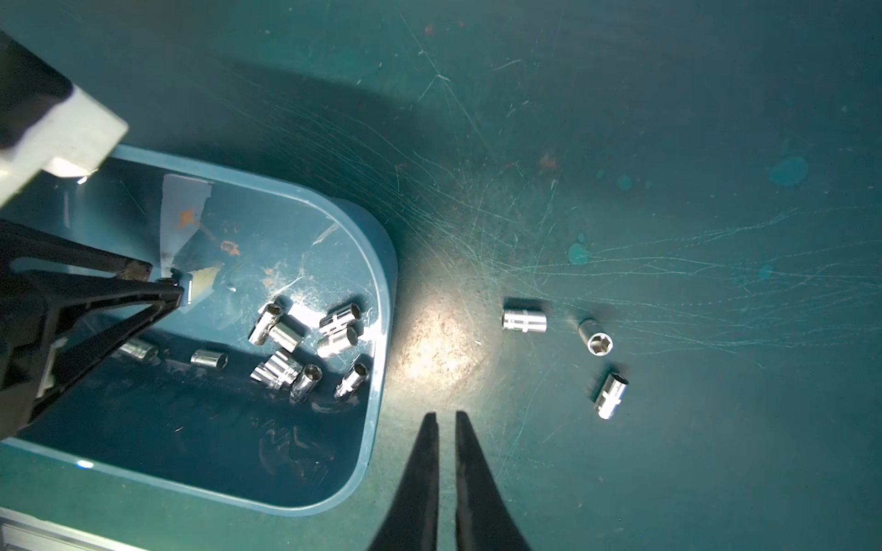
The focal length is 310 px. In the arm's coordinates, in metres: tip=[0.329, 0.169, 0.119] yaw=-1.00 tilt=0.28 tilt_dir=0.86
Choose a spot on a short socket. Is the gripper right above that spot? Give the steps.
Short socket: at (338, 341)
Going straight down, the gripper lands at: (461, 315)
Error right in the picture ≈ -0.079 m
Error up in the picture ≈ -0.016 m
Picture right, in the arm's axes = (cos(yaw), sin(yaw)) = (cos(-1.00), sin(-1.00)) = (0.540, -0.841)
Picture up, in the arm's axes = (-sin(yaw), cos(yaw)) = (0.841, 0.540)
Move = error right * picture right + error up * picture up = -0.079 * (0.540, -0.841) + (-0.016) * (0.841, 0.540) = (-0.056, 0.058) m
Goal = tip + move = (0.329, 0.169) + (-0.056, 0.058) = (0.273, 0.227) m
Length of the move = sqrt((-0.056)^2 + 0.058^2) = 0.081 m
Lined up (within 0.02 m)? 0.081 >= 0.02, so no
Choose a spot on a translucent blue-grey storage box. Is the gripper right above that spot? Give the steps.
Translucent blue-grey storage box: at (161, 421)
Going straight down, the gripper lands at: (461, 315)
Error right in the picture ≈ -0.192 m
Error up in the picture ≈ -0.064 m
Picture right, in the arm's axes = (cos(yaw), sin(yaw)) = (cos(-1.00), sin(-1.00)) = (0.540, -0.841)
Picture up, in the arm's axes = (-sin(yaw), cos(yaw)) = (0.841, 0.540)
Move = error right * picture right + error up * picture up = -0.192 * (0.540, -0.841) + (-0.064) * (0.841, 0.540) = (-0.158, 0.127) m
Goal = tip + move = (0.329, 0.169) + (-0.158, 0.127) = (0.171, 0.296) m
Length of the move = sqrt((-0.158)^2 + 0.127^2) = 0.203 m
Lined up (within 0.02 m)? 0.203 >= 0.02, so no
